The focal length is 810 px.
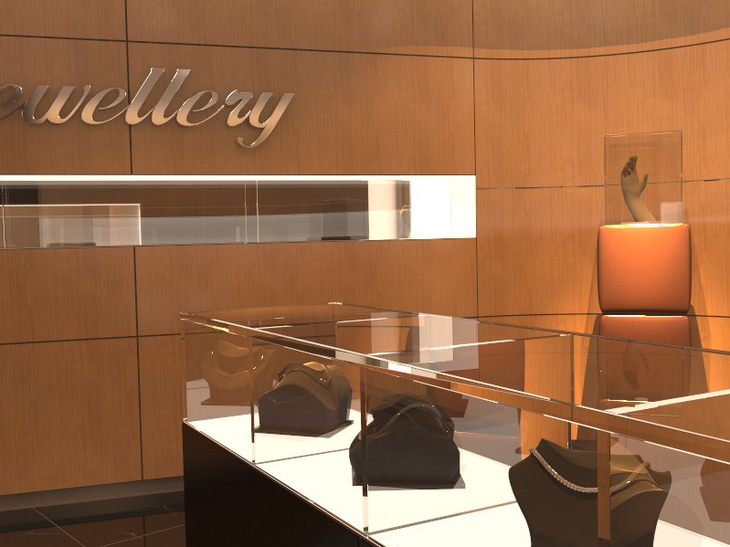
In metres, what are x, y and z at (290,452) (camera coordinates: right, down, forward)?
(-0.18, 0.44, 1.96)

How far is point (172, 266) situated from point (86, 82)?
112cm

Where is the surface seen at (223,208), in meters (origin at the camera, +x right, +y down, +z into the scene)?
(-0.83, -0.38, 4.73)

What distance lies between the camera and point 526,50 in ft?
17.3

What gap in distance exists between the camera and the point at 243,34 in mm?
4726

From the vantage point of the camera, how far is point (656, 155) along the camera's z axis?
14.5 feet

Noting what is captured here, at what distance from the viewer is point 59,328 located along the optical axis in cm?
445

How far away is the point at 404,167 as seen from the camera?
508 centimetres

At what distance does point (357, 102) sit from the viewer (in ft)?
16.3

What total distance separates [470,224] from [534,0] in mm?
1507

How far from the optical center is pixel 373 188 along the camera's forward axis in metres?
5.02

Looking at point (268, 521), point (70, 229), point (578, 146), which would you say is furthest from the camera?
point (578, 146)

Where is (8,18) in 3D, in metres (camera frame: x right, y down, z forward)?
(-1.92, -1.37, 4.32)

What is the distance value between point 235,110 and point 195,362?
7.88 ft

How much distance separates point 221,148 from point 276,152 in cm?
33

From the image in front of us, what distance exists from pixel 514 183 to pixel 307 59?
156cm

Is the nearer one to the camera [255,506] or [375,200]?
[255,506]

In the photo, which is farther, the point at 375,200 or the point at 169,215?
the point at 375,200

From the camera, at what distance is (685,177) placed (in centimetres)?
507

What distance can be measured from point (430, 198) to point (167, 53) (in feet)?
5.95

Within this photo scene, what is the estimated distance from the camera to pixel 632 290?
14.6 ft

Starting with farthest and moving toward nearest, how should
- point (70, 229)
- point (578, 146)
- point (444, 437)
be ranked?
point (578, 146), point (70, 229), point (444, 437)
